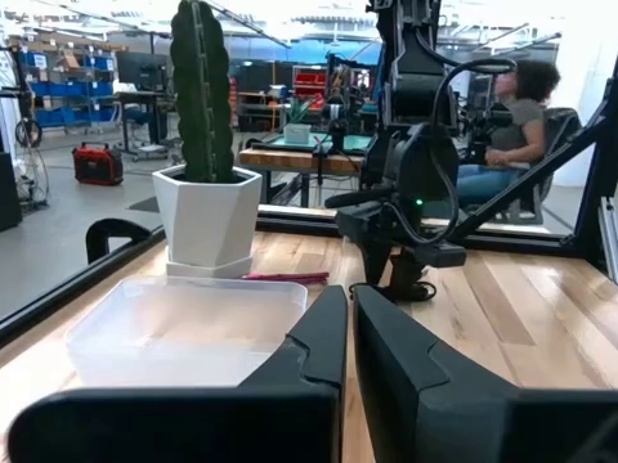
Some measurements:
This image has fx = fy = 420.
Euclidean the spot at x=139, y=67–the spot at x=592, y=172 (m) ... 5.39
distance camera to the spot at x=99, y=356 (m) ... 0.41
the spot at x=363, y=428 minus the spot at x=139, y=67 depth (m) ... -4.73
